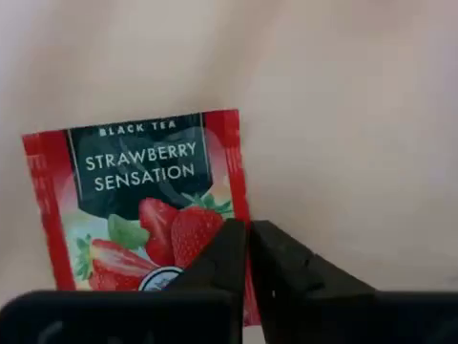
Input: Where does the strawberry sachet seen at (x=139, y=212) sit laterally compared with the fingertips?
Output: left: 3 centimeters
